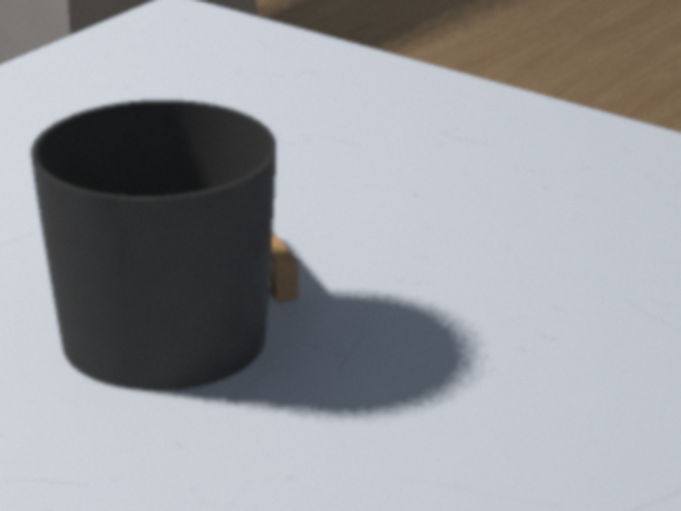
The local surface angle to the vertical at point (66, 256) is 4 deg.
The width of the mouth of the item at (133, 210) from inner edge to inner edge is 9 cm.
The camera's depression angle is 27 deg.
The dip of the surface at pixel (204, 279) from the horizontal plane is 86 deg.
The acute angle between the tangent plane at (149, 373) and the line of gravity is 5 deg.
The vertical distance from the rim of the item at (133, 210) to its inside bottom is 8 cm.
